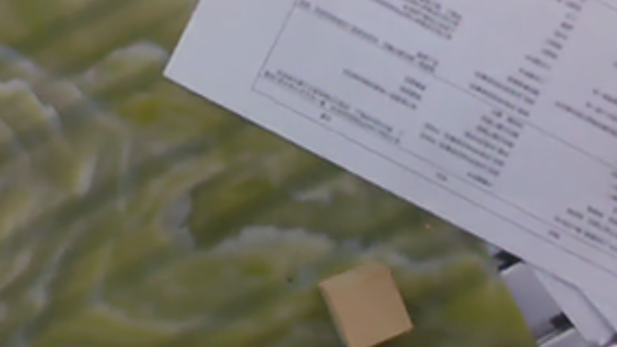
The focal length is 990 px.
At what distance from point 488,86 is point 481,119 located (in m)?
0.016

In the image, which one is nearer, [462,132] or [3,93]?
[3,93]

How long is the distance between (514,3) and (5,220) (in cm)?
26.7

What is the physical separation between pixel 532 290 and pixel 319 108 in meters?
0.136

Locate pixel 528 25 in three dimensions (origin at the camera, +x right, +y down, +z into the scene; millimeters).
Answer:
(106, -72, 493)

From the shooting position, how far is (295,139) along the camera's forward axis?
18.77 inches

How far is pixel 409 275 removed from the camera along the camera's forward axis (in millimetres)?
487

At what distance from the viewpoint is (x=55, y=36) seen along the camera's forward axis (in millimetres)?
459

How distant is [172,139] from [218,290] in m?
0.076

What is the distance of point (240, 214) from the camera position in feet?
1.554

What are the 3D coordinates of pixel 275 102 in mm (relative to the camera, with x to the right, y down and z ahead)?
(-16, -34, 474)

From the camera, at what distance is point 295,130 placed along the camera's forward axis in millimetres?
477

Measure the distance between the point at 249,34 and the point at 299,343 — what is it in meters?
0.150

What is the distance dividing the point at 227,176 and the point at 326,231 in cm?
5.4

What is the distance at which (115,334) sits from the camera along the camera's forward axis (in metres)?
0.466

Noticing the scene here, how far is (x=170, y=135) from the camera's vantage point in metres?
0.468

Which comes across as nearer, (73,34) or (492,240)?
(73,34)

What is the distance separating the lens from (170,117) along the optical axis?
0.468 meters

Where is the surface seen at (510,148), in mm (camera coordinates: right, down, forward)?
(97, -13, 492)

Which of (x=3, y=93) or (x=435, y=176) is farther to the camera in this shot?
(x=435, y=176)

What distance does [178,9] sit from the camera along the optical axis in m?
0.468
